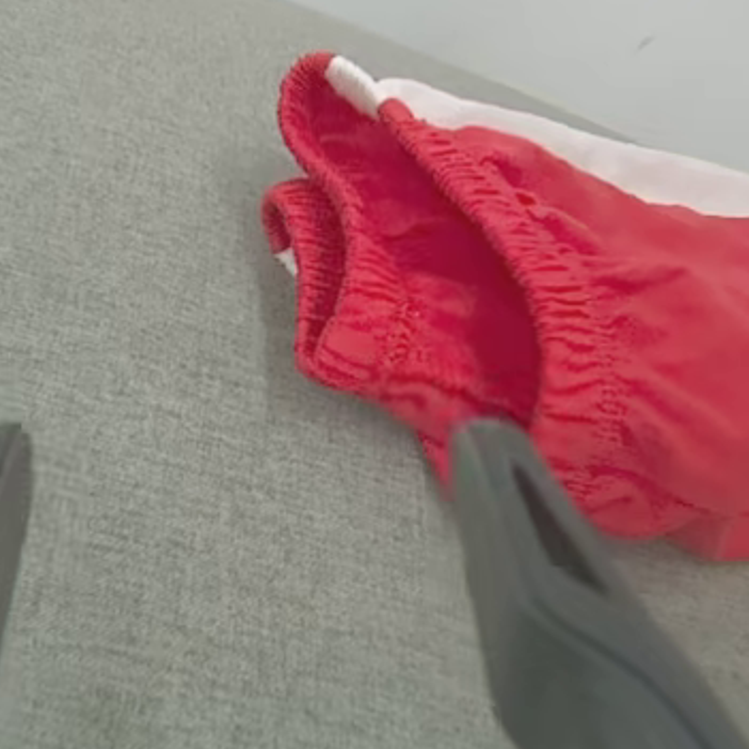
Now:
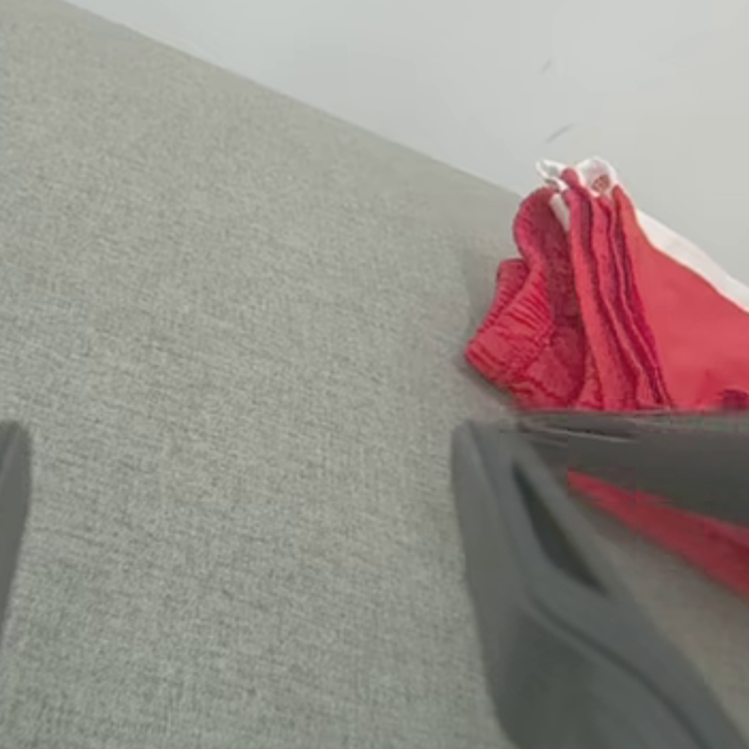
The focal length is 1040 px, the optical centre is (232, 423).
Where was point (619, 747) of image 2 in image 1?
on the gripper
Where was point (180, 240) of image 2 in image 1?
[228, 223]
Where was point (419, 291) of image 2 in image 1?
hidden
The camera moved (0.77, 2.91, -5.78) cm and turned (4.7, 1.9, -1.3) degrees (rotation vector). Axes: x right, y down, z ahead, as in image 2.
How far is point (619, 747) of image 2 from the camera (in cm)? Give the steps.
Same point in image 1: it moves with the camera, so can't triangulate
Depth: about 7.1 cm
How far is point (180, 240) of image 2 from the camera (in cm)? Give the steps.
Same point in image 1: (228, 223)
Lens distortion: small
Corrected for the turn = (228, 223) rotated by (-4.7, -1.9, 1.3) degrees = (197, 310)
Shift in y = 310 - 240 = 70 px
Pixels from centre = 310 - 423 = -113 px
Depth = (focal length * move down - pixels from centre * move ahead) / shift = (1040 * 2.91 - (-113) * (-5.78)) / 70 = (3026.4 - 653.14) / 70 = 2373.26 / 70 = 33.9 cm
